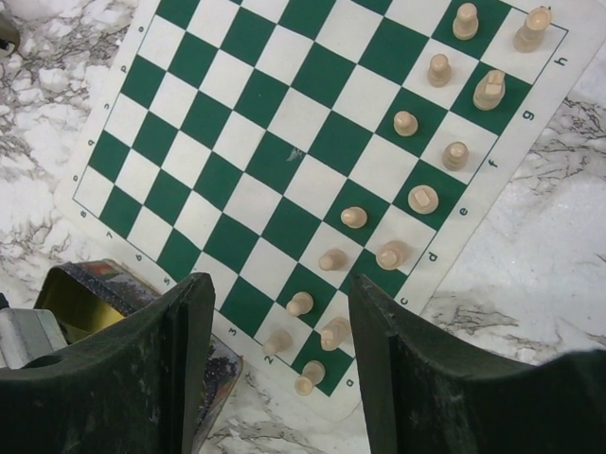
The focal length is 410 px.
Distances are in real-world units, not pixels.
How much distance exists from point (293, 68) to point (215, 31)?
0.255 feet

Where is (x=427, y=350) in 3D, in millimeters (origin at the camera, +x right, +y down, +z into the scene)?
(23, 23, 78)

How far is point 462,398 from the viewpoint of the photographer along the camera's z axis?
0.159 ft

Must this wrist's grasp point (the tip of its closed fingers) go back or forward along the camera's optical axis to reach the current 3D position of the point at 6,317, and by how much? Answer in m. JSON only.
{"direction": "forward", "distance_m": 0.031}

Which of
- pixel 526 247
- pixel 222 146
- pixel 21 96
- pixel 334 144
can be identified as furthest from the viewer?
pixel 21 96

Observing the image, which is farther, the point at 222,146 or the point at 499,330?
the point at 222,146

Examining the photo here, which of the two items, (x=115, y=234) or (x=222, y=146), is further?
(x=115, y=234)

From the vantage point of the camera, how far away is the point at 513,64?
26.8 centimetres

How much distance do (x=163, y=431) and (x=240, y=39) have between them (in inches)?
12.09

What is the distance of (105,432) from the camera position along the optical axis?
64 mm

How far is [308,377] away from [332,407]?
41 mm

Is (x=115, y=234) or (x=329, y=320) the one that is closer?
(x=329, y=320)

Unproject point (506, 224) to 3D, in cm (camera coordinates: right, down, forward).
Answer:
(13.4, -0.2, 27.3)

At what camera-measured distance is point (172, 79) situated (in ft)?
1.14

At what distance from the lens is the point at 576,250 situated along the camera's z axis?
0.26m

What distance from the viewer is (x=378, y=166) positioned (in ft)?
0.97

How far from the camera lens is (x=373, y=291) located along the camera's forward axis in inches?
4.61

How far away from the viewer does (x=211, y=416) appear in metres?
0.31

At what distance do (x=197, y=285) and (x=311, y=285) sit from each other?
194mm

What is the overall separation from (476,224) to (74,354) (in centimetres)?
25.9

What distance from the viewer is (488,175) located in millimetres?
275

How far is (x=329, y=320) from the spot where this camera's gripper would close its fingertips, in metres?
0.17

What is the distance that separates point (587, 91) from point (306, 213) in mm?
198

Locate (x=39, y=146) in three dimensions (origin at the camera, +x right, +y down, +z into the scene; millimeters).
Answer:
(-261, -80, 397)

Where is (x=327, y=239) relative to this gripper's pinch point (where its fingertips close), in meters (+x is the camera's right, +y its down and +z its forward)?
(0.027, -0.010, 0.160)

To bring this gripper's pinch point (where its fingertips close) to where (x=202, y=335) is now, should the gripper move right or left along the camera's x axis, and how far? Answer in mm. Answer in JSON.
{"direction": "left", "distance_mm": 23}

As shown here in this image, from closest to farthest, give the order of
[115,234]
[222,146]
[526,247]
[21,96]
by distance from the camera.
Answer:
[526,247] < [222,146] < [115,234] < [21,96]
